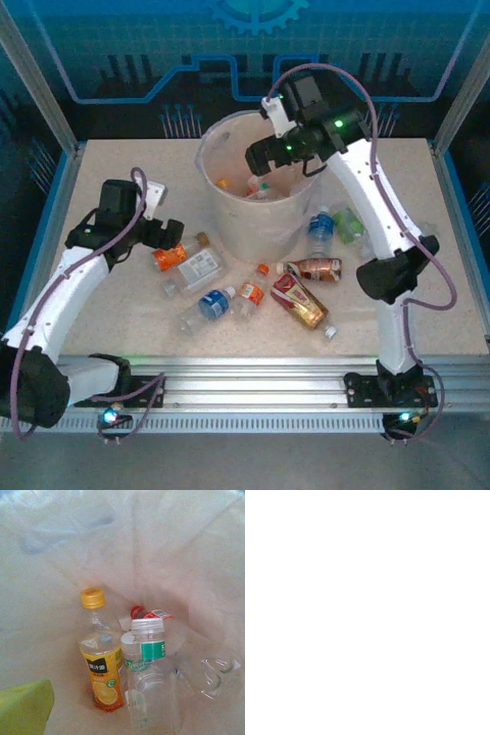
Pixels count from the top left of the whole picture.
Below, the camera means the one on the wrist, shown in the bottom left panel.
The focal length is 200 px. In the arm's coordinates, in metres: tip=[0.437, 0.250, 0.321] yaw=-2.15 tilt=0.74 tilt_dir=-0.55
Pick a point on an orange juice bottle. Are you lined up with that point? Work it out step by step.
Orange juice bottle: at (100, 664)
Where the gripper would land, going straight down: (153, 678)
Gap right in the image ~ -0.075 m
Gap up in the image ~ 0.018 m
Image right, in the arm's axes = (cos(yaw), sin(yaw)) = (cos(-2.15), sin(-2.15)) = (-0.547, -0.837)
Image up, in the arm's axes = (-sin(yaw), cos(yaw)) = (0.837, -0.547)
Move = gap right * image right + gap up * image up = -0.075 * (-0.547, -0.837) + 0.018 * (0.837, -0.547) = (0.056, 0.053) m
New position = tip + move = (0.437, 0.250) + (0.056, 0.053) = (0.493, 0.303) m
Length of the move = sqrt(0.056**2 + 0.053**2) = 0.077 m
Lined up (within 0.02 m)? 0.077 >= 0.02, so no
